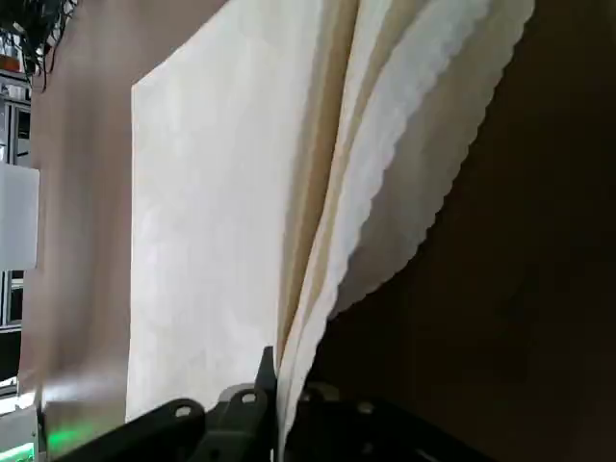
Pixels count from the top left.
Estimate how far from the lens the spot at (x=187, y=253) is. roughly 11 inches
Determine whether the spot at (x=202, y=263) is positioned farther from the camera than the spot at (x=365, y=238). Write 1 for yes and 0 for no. 1
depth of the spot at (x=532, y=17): roughly 5 inches
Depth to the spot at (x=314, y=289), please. roughly 5 inches
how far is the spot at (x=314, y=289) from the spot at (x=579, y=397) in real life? roughly 3 inches
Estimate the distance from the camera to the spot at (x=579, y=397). roughly 4 inches
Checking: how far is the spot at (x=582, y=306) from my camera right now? roughly 4 inches
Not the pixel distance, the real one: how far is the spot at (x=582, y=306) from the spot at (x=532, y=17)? roughly 4 inches
